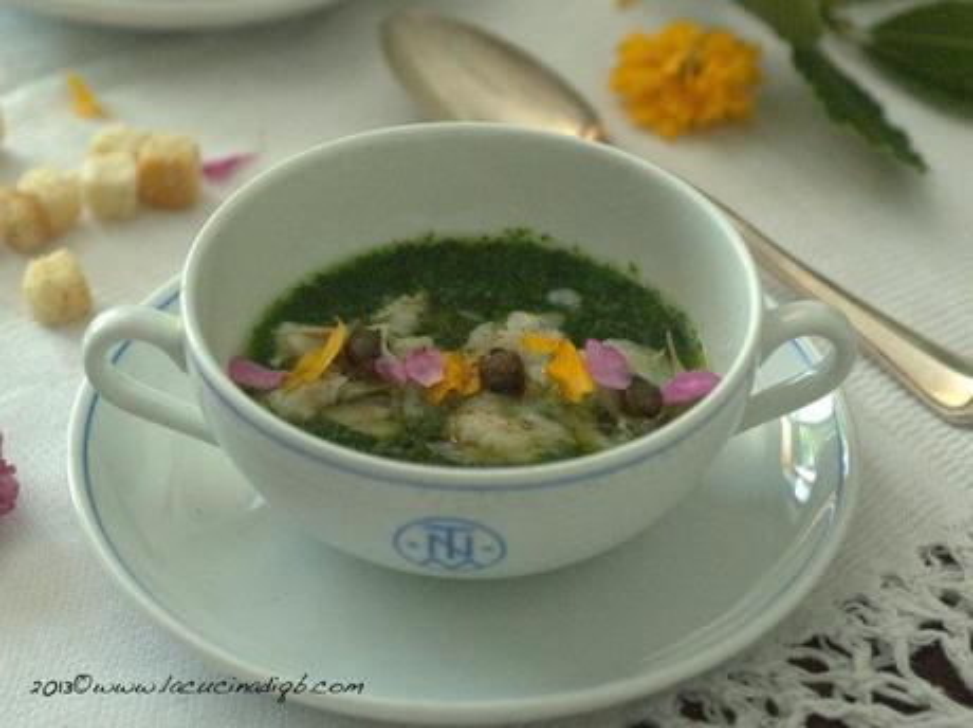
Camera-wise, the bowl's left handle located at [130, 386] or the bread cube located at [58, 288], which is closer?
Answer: the bowl's left handle
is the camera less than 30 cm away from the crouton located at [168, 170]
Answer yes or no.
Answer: no
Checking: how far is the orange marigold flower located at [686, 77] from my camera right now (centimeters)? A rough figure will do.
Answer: about 55 cm
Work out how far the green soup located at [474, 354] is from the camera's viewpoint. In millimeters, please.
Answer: about 429 mm
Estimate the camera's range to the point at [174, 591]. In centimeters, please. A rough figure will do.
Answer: about 40 cm
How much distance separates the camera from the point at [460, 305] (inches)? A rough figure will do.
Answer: about 18 in
